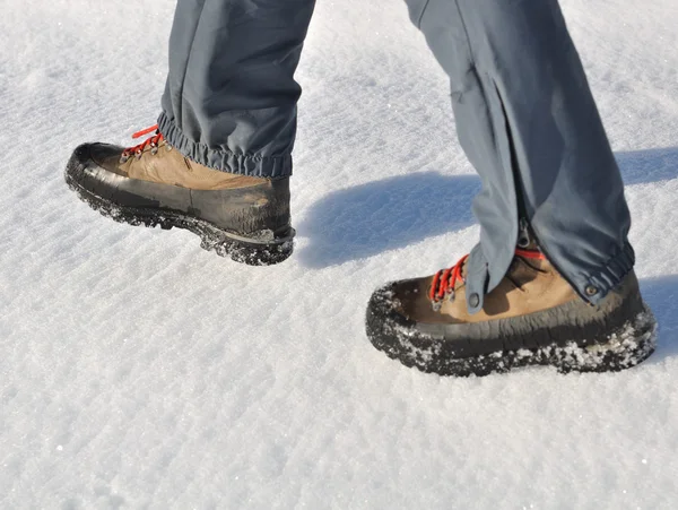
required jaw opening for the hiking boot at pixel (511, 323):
0.12 metres
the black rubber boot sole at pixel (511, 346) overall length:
0.30 metres
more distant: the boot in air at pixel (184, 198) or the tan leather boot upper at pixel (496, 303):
the boot in air
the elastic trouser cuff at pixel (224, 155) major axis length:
0.16 metres
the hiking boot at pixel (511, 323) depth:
1.35 metres
